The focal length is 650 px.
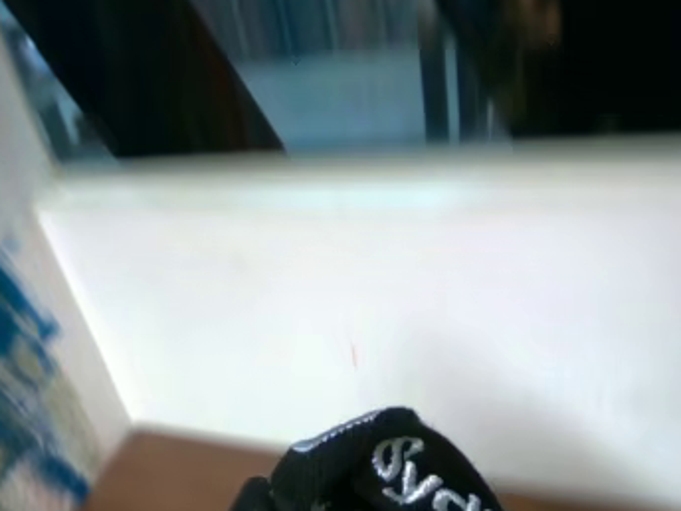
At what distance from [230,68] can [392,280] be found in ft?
0.824

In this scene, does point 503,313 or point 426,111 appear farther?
point 503,313

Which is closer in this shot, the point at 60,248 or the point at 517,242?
the point at 517,242

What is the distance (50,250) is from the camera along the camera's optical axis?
28.90 inches

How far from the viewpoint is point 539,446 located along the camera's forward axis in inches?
26.77

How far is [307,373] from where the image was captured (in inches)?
28.68

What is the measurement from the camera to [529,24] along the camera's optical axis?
1.657 ft

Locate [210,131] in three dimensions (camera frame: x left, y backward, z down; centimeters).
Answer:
(13.1, -64.6, -12.4)

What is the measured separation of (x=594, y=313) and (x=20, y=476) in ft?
2.081

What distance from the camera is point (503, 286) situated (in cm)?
59.0

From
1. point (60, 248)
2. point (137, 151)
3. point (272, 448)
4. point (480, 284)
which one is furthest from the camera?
point (272, 448)

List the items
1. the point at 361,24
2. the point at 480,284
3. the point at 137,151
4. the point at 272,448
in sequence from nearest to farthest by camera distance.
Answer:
the point at 361,24, the point at 480,284, the point at 137,151, the point at 272,448

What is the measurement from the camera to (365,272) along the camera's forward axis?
24.76 inches

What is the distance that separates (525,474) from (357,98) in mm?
443

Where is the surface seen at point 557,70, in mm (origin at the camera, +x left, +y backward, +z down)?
(-167, -517, -144)

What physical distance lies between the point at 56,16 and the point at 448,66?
1.279 feet

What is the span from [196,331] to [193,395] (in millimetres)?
116

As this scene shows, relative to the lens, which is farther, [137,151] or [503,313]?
[137,151]

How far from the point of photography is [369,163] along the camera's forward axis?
602mm

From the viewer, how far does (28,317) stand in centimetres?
70.8

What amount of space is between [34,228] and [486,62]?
0.513 m

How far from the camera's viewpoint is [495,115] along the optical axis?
55.0cm

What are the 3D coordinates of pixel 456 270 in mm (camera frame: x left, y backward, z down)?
(-104, -596, 14)
